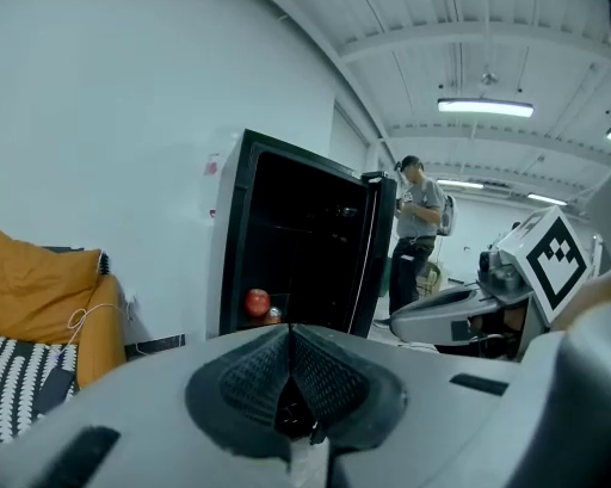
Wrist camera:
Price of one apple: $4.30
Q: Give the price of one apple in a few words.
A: $4.30 for one apple
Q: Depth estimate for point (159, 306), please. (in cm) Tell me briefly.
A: Its depth is about 76.8cm.
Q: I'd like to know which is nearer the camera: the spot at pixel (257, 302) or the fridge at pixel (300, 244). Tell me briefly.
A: The spot at pixel (257, 302) is nearer.
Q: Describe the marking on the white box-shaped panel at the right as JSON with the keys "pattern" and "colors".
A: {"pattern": "square fiducial marker", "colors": ["black", "white"]}
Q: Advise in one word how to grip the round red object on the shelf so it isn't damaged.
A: Gently
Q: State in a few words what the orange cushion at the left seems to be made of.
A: Fabric or leather-like upholstery
